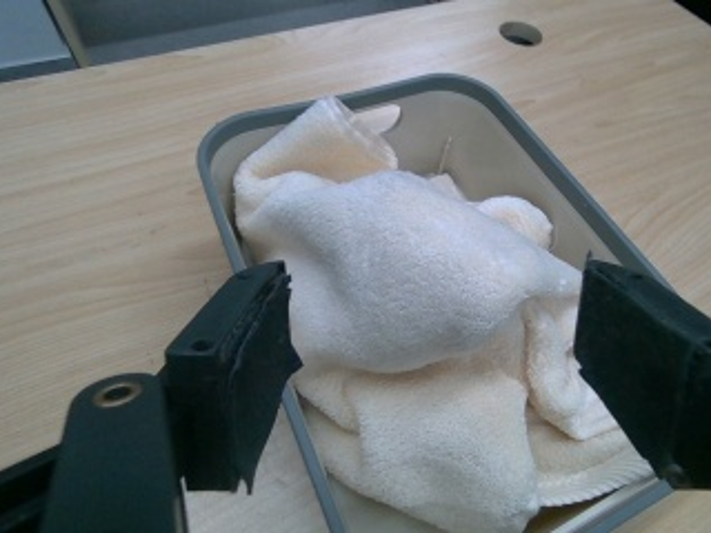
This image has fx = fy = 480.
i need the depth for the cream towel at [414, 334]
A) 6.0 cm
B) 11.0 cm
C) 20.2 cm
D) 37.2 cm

C

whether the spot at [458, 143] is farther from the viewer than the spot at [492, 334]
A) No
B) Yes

B

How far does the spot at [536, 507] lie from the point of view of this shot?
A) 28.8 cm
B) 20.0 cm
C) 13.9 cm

B

